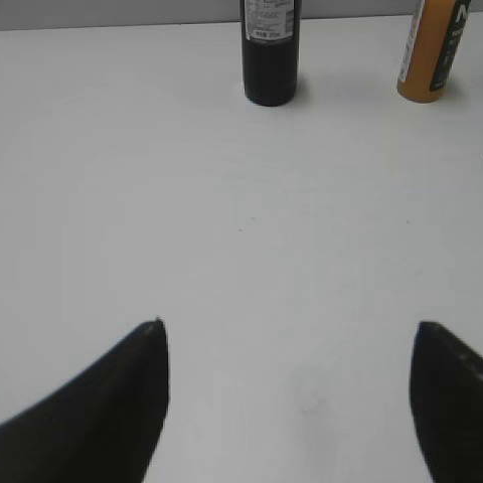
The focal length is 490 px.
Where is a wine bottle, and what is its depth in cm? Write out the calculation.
Position in the image: (273, 51)
Edges: (242, 53), (298, 53)
Size in pixels = 298 - 242 = 56 px
Physical size ~ 6.0 cm
Depth = focal length * physical size / size in pixels = 490 * 6.0 / 56 = 52.5 cm
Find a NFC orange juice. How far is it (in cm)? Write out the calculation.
Position in the image: (436, 48)
Edges: (408, 40), (455, 55)
Size in pixels = sqrt((455 - 408)**2 + (55 - 40)**2) = 49 px
Physical size ~ 5.2 cm
Depth = focal length * physical size / size in pixels = 490 * 5.2 / 49 = 52.0 cm
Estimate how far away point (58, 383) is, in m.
0.350
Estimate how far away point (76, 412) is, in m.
0.079
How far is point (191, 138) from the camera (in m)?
0.528
